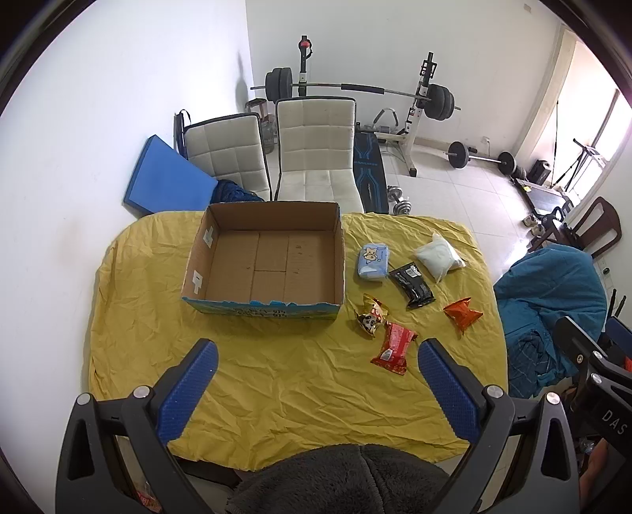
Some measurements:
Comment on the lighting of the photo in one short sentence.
The room is brightly lit, with strong light coming in on the right side.
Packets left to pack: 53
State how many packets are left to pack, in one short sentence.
There are 53 packets left to pack.
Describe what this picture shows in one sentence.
Two gripper arms with blue pads face a table covered in a yellow cloth, holding an open box and several small packets, with chairs and weightlifting equipment behind it.
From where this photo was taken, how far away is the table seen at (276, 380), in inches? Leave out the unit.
18.3
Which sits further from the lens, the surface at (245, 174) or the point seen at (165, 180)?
surface at (245, 174)
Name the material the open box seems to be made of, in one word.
Cardboard
